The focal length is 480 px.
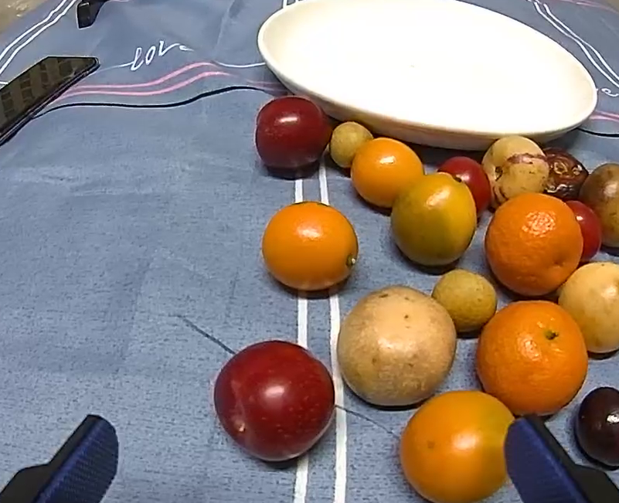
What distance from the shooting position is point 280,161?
248 millimetres

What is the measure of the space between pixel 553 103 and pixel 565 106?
13 mm

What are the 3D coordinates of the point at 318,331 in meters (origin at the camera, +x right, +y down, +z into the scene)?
(0.003, 0.032, 0.187)

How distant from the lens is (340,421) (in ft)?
0.53

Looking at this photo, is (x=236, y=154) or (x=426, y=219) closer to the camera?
(x=426, y=219)

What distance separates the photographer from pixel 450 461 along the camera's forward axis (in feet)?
0.41

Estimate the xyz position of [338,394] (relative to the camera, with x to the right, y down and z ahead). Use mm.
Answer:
(11, 52, 169)

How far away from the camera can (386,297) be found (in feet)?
0.55

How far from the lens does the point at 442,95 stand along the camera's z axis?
12.52 inches

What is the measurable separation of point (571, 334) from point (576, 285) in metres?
0.03

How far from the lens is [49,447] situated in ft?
0.49

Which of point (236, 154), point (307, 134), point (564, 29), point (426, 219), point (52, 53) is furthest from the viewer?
point (564, 29)

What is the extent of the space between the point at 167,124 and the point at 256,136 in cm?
8.2

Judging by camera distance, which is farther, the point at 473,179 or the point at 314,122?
the point at 314,122

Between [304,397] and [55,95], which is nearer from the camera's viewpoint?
[304,397]

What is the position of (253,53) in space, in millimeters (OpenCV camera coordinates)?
(-46, -166, 373)

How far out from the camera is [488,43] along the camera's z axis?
1.244ft

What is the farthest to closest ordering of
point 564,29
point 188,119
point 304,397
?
point 564,29, point 188,119, point 304,397

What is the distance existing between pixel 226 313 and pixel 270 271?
25mm

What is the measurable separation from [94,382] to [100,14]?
48.7 centimetres

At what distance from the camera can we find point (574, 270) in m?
0.19

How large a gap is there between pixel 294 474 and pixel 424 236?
109 millimetres

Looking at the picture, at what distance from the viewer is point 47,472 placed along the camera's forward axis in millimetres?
76
